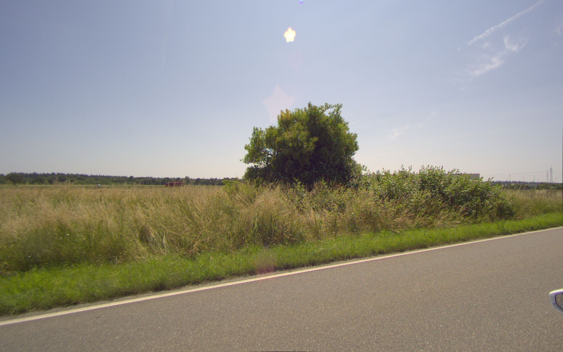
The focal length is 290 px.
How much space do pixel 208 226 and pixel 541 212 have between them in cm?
1694

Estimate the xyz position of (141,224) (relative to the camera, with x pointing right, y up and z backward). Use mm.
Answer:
(-3417, -1081, -6943)

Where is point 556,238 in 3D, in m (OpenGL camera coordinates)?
(7.97, -1.68, -8.44)

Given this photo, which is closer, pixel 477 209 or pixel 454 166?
pixel 477 209

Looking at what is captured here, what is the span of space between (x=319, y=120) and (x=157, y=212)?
984 cm

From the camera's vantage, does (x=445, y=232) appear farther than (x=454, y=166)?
No

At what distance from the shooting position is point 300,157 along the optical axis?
1402cm

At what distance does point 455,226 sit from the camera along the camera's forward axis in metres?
10.2

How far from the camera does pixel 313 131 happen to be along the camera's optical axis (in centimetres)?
1495

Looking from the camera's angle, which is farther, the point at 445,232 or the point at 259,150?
the point at 259,150

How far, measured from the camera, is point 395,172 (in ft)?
47.7

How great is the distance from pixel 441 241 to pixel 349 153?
9.21 metres

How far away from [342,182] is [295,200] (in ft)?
16.0

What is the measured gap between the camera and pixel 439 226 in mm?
9910

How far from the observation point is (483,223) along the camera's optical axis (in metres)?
10.3

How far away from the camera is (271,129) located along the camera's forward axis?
16579mm

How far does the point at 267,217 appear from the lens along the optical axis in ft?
25.7

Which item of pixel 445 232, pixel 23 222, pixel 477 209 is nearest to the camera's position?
pixel 23 222

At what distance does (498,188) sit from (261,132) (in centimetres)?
1355

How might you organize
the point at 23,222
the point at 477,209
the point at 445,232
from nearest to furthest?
the point at 23,222
the point at 445,232
the point at 477,209

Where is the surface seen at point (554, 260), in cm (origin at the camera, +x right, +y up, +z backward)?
(558, -162, -594)

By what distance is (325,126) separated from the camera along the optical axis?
590 inches

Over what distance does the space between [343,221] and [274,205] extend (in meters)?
2.69
